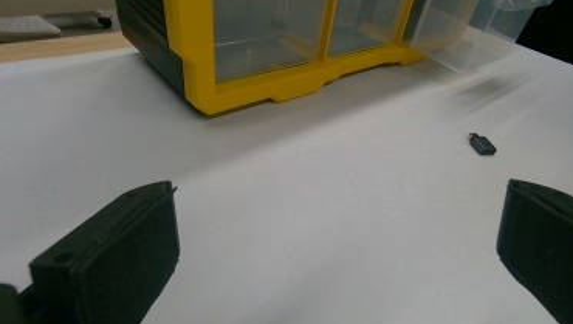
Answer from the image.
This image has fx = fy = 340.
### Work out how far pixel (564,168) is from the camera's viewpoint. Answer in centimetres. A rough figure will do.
27cm

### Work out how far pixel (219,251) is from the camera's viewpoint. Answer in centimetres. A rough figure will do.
18cm

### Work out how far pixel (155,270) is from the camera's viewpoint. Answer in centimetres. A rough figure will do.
8cm

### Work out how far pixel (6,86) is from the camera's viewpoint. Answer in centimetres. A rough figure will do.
28cm

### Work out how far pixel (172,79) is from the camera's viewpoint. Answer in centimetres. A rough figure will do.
27cm

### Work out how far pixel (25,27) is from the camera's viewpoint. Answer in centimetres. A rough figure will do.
144cm

